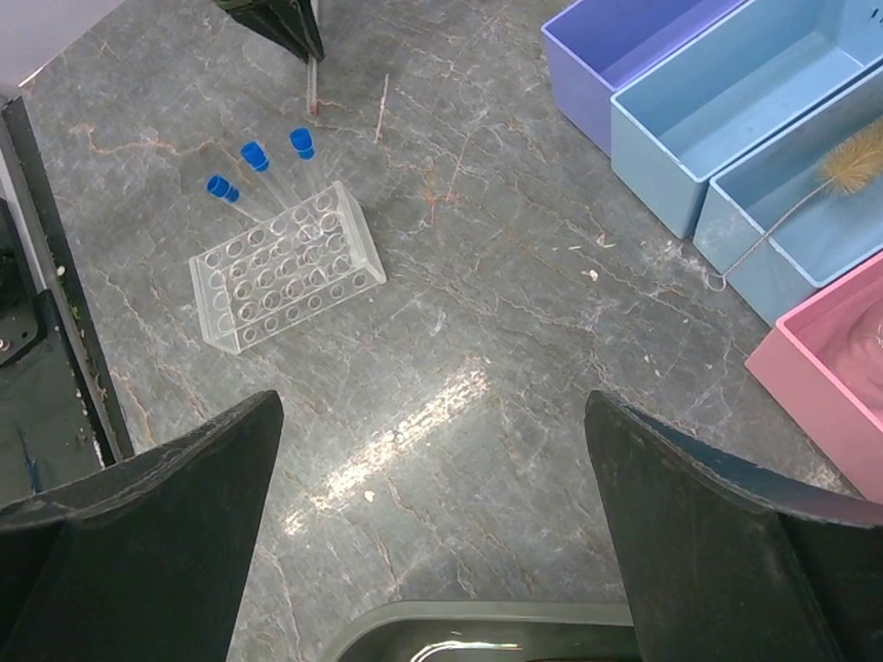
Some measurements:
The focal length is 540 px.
- If the blue cap @ column 301, row 141 were reflected across the gripper in the camera view, which side of the gripper would it end up on, right or left?
- Right.
- Coming at the blue cap @ column 301, row 141 from the side nearest the gripper: is that from the right or left in the image?
- Right.
- Moving sideways at a steady speed, the pink bin @ column 845, row 428 would exit the picture slowest by heading which way, left or right?
- Left.
